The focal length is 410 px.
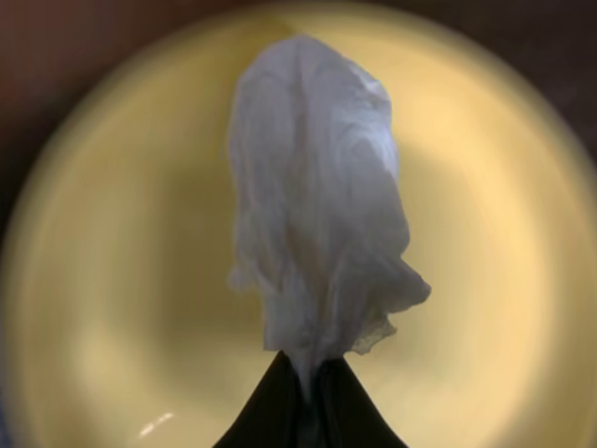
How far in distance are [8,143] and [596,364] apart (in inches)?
8.46

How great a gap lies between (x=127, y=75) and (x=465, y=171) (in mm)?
129

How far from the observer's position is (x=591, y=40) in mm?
152

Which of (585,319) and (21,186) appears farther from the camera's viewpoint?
(21,186)

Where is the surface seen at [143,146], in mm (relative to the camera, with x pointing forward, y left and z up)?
(140, 53, 27)

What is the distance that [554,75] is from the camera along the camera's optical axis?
0.493 feet

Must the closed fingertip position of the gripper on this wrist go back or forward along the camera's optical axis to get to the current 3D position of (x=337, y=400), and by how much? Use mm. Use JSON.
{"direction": "back", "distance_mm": 28}

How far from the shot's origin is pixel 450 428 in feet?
0.436

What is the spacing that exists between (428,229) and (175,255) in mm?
89

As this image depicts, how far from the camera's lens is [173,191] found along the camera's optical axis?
146 millimetres

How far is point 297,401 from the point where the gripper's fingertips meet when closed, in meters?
0.026

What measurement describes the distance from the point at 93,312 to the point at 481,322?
0.436 feet

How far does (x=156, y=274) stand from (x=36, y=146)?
0.066 metres

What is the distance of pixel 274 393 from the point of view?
72 millimetres

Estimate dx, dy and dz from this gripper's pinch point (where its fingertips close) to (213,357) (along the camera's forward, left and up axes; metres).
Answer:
(0.044, 0.030, -0.012)

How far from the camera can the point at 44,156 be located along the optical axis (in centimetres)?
14.8

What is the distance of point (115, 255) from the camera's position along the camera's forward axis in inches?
5.62

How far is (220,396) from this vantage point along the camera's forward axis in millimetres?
137

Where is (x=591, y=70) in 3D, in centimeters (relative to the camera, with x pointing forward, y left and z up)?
(15.0, -11.1, 5.8)

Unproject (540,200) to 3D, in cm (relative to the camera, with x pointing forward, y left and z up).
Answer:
(13.1, -8.0, 0.8)

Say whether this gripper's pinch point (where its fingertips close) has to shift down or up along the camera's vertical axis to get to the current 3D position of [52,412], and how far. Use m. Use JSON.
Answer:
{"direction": "down", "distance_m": 0.026}

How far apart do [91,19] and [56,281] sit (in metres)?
0.103

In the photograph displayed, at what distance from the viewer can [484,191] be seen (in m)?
0.138
